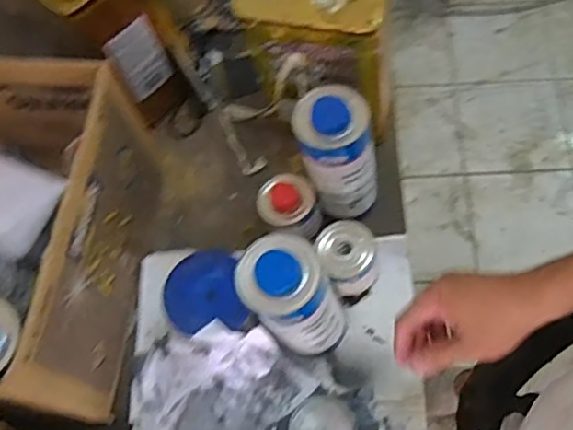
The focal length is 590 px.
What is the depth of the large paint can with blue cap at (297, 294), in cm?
63.9
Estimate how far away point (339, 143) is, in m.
0.685
